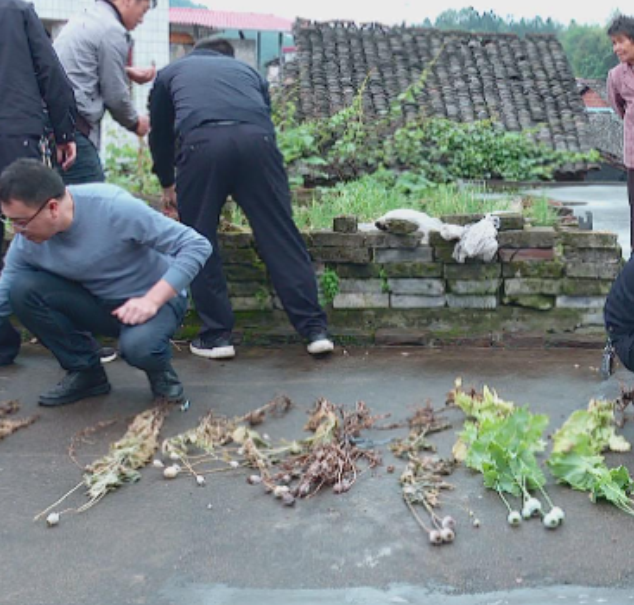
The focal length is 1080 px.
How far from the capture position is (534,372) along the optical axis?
597cm

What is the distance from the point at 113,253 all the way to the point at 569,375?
8.31 feet

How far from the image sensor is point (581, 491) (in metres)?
4.25

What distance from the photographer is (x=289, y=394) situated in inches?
225

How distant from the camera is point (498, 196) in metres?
8.39

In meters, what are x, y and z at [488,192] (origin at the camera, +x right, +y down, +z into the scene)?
(1.54, -0.99, 9.69)

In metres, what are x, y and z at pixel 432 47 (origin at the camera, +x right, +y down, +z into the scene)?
(2.12, -4.64, 19.77)

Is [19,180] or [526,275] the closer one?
[19,180]

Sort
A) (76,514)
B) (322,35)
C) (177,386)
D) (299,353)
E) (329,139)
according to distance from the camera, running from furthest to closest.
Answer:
(322,35) → (329,139) → (299,353) → (177,386) → (76,514)

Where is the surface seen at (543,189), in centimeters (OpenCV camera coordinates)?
(286, -143, 1354)

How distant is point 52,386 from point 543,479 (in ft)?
9.64

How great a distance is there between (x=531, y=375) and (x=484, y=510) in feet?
6.28

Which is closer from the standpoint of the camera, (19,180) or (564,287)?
(19,180)

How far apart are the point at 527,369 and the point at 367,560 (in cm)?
261

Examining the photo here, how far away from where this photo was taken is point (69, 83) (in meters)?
6.44

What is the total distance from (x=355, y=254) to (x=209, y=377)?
1.28 meters

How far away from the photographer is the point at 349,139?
962 cm

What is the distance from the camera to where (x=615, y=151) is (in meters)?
17.1

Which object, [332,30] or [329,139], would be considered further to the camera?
[332,30]

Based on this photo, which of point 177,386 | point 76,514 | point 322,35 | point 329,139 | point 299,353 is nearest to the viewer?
point 76,514

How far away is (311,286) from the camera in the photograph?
252 inches

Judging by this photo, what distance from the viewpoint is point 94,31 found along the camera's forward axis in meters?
6.72

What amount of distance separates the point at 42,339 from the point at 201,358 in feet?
3.76
